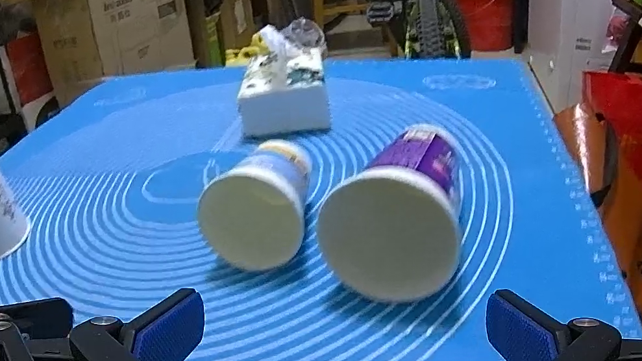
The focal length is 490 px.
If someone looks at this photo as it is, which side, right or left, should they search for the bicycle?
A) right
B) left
A
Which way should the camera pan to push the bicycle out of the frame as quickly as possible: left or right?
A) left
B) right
A
